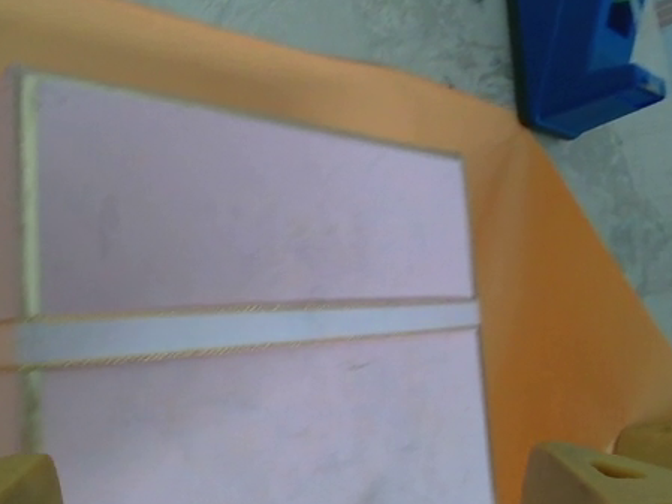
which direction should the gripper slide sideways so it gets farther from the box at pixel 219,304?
right
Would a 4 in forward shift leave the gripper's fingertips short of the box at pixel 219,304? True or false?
false
